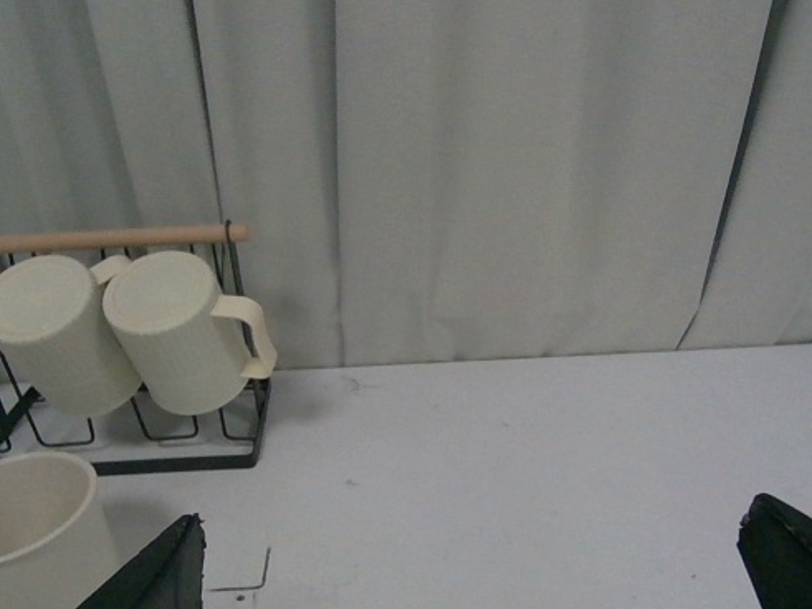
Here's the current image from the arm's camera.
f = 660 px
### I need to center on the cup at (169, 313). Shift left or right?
Left

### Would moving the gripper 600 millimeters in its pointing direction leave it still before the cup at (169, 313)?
No

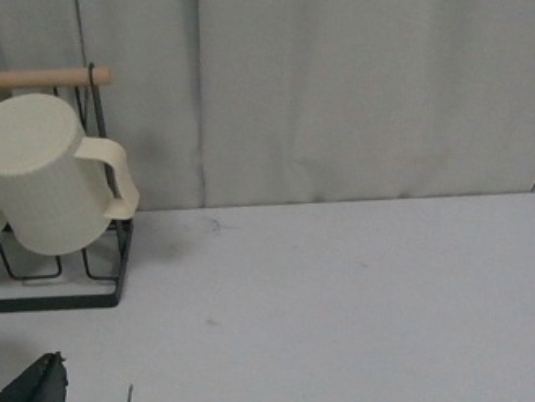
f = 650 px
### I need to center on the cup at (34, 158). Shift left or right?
Left

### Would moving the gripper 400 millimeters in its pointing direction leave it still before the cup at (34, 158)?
No

